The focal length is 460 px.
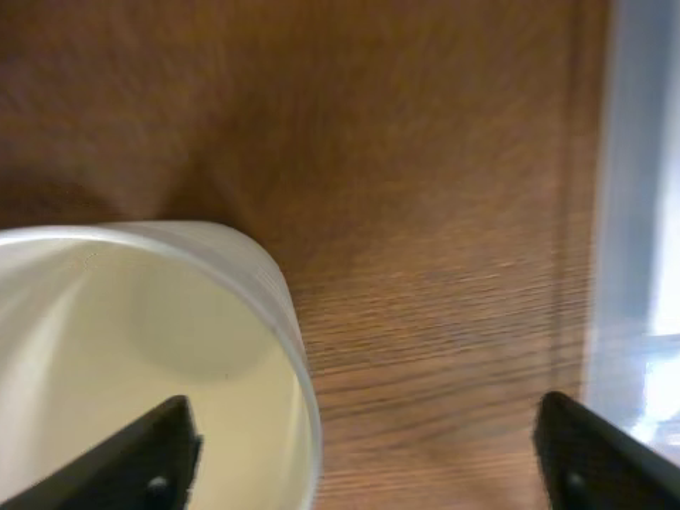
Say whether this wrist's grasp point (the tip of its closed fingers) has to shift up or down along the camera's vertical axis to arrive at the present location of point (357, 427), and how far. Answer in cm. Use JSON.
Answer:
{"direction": "down", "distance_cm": 3.0}

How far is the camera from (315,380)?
0.167 metres

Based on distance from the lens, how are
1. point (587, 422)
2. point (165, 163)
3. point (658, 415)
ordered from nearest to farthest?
point (587, 422) → point (165, 163) → point (658, 415)

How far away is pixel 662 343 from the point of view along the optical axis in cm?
16.8

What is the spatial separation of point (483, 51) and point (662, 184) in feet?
0.264

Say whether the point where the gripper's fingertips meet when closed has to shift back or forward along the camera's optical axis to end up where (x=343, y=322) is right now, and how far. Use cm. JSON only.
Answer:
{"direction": "forward", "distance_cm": 6.8}

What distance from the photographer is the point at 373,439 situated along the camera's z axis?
0.172 metres

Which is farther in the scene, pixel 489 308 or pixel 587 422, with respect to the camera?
pixel 489 308

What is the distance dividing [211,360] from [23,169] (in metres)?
0.085

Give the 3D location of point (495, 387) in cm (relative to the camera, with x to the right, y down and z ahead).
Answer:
(5.9, 5.0, 16.9)

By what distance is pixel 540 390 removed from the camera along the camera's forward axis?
0.170 metres

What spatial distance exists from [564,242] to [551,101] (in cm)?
4.9

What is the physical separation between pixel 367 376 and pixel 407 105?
0.095 m

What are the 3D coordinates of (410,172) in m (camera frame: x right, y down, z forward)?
(0.024, -0.028, 0.154)

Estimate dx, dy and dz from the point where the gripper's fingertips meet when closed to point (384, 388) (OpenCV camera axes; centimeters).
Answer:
(1.1, 1.5, 7.3)

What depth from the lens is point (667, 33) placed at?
5.77 inches

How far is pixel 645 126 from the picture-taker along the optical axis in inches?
6.00

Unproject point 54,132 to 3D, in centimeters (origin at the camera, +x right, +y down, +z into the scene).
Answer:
(-8.9, -3.8, 14.9)

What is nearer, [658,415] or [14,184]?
[14,184]

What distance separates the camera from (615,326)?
166 millimetres

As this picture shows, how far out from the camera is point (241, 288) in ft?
0.244

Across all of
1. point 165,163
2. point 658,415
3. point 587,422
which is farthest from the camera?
point 658,415

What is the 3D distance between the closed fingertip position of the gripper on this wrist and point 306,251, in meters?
0.074

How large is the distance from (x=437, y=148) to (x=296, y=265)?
62 millimetres

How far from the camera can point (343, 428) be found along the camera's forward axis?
6.72 inches

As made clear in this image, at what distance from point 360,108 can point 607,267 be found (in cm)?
10.6

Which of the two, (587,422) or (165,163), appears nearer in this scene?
(587,422)
